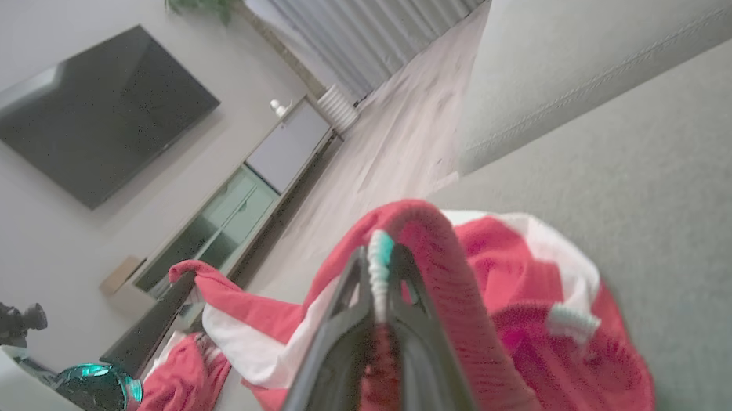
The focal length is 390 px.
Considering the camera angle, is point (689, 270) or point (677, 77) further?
point (677, 77)

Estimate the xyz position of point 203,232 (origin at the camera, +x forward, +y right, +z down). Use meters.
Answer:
(2.155, -0.900, 0.149)

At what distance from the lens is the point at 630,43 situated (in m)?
0.444

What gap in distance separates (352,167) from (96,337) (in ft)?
5.350

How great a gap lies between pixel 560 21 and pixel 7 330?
27.35 inches

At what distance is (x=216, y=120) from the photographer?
2838 mm

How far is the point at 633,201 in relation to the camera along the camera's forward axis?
8.57 inches

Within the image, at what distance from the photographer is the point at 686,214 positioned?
187 millimetres

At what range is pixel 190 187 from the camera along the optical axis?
2.511 m

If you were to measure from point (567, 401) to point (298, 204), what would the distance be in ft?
8.733

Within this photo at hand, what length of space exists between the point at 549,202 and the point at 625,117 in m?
0.096

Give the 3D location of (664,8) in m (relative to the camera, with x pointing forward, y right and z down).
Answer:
(0.426, 0.338, -0.224)

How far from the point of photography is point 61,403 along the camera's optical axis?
20.9 centimetres

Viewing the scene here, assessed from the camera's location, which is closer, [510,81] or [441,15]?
[510,81]

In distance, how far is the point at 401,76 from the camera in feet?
11.373

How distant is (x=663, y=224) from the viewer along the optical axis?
0.633 feet

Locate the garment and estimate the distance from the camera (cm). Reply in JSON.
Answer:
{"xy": [564, 352], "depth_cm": 17.0}

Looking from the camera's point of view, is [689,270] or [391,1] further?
[391,1]
